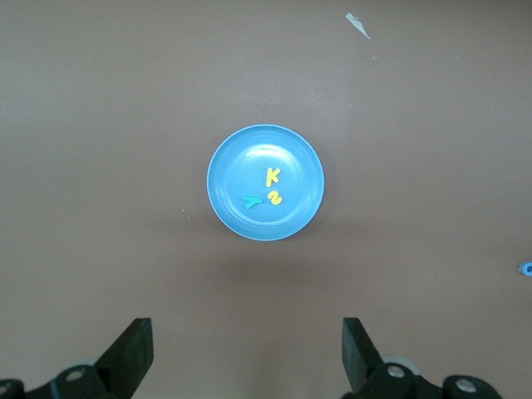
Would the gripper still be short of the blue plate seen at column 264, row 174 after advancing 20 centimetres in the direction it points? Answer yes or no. yes
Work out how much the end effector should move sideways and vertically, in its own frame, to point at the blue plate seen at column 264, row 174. 0.3 centimetres right; 7.6 centimetres up
